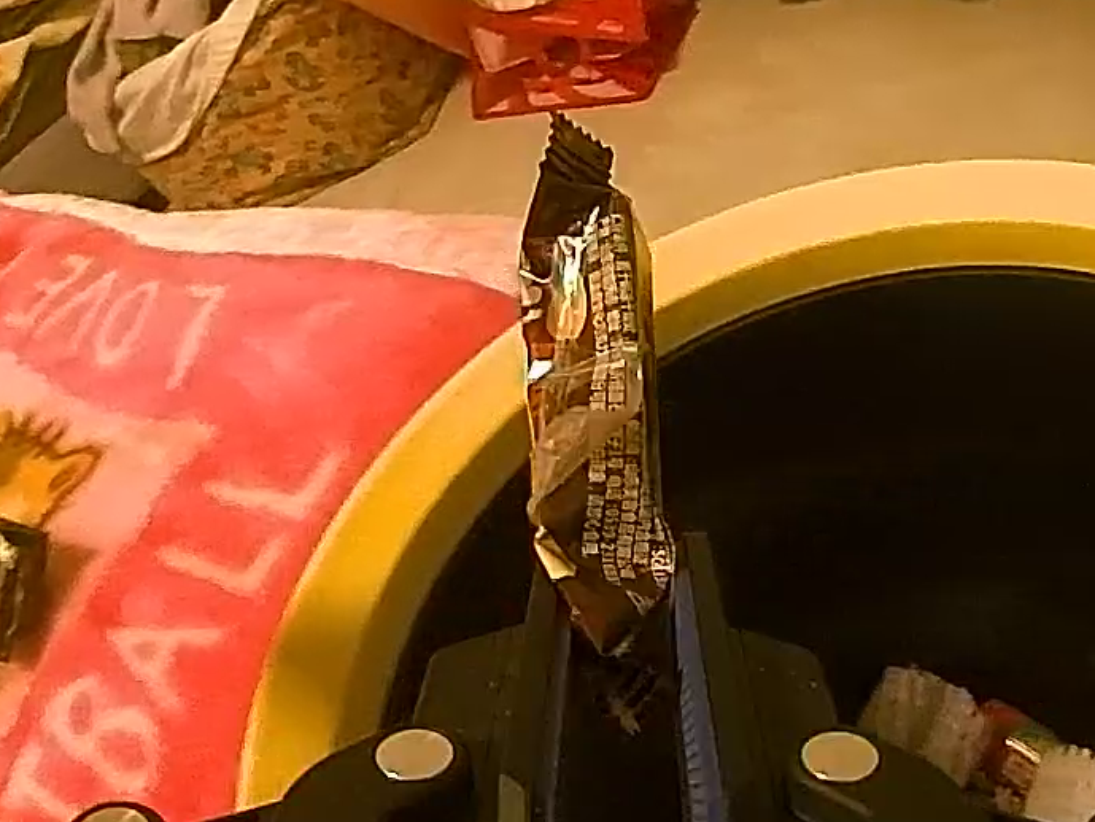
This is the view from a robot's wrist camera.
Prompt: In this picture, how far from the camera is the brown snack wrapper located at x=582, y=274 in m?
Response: Around 0.126m

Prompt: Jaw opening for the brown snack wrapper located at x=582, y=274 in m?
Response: Around 0.015m

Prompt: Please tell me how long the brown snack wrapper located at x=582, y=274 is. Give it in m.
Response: Around 0.080m

